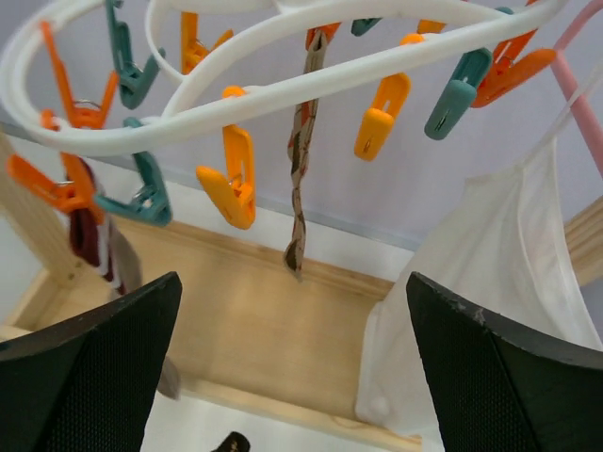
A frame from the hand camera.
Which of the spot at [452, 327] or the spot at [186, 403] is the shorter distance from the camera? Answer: spot at [452, 327]
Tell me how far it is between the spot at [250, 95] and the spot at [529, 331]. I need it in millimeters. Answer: 122
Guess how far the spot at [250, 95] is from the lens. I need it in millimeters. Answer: 145
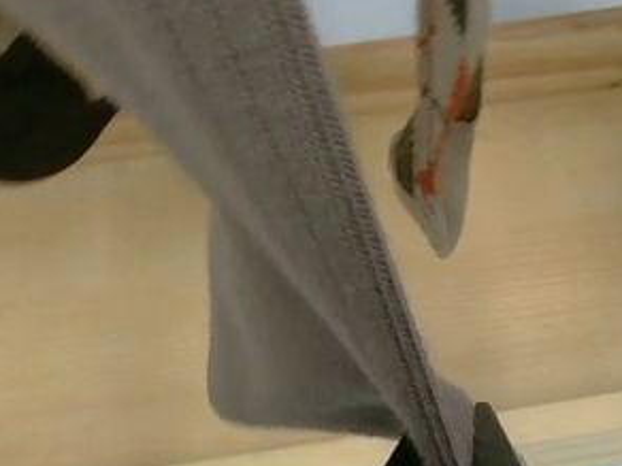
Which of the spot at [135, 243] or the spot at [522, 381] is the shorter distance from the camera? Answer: spot at [522, 381]
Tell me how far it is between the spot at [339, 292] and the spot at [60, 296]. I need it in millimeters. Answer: 379
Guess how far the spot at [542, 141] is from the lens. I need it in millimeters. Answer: 458
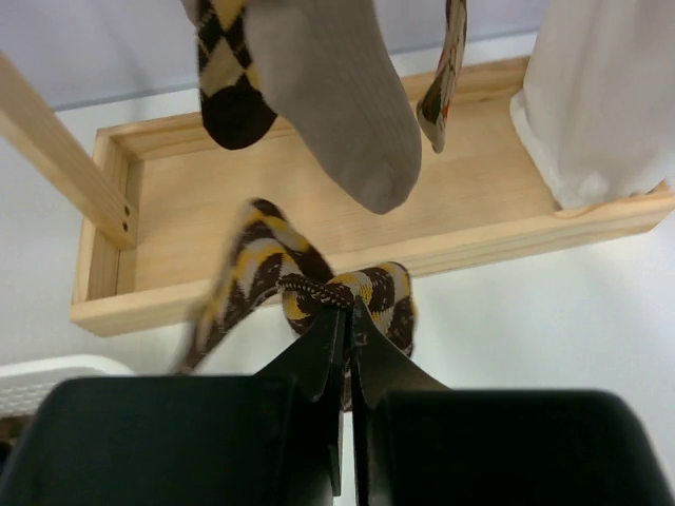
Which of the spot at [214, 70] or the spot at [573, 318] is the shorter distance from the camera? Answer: spot at [214, 70]
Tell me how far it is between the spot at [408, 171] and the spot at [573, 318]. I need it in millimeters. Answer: 229
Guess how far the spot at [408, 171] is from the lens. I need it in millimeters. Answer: 288
